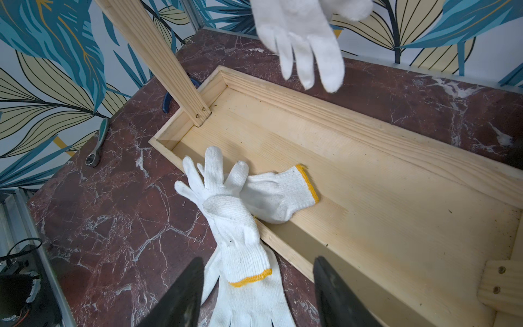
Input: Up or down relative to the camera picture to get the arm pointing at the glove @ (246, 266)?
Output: down
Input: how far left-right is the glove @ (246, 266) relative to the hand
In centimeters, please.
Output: left 1.8 centimeters
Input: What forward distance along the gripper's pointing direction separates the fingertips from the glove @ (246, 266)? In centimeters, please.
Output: ~11.2 centimeters
